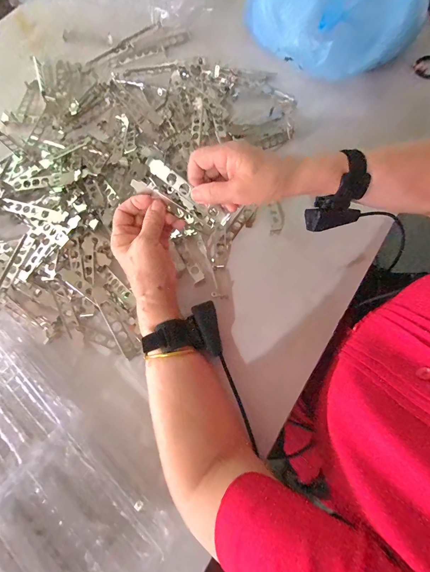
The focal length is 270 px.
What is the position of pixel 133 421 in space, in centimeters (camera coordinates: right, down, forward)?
(-11.0, 18.4, 36.0)

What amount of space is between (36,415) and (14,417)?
2.6 cm

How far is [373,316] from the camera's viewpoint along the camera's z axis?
30.8cm

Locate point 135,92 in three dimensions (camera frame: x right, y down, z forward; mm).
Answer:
(-156, -378, 521)

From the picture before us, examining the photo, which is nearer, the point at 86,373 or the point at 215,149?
the point at 215,149

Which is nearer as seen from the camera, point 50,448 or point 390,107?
point 50,448

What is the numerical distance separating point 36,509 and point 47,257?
31.5cm

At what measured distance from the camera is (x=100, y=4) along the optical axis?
21.02 inches

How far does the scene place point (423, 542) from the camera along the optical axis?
0.533 feet

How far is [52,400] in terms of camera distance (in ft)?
1.07

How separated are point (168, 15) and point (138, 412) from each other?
0.75 metres

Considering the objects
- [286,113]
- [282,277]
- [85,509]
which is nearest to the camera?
[85,509]

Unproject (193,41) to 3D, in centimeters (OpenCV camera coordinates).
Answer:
(-4.5, -51.3, 56.0)

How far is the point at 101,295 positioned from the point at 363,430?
34.9 centimetres

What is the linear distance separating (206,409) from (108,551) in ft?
0.57

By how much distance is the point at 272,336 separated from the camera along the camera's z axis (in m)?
0.40

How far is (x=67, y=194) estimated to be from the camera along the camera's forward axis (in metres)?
0.43

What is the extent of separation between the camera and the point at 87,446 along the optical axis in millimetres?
320

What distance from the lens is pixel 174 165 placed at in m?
0.45

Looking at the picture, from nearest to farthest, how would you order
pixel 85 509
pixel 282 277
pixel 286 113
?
pixel 85 509, pixel 282 277, pixel 286 113

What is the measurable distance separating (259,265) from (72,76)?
52.4 centimetres

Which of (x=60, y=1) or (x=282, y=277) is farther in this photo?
(x=60, y=1)

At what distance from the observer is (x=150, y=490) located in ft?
1.06
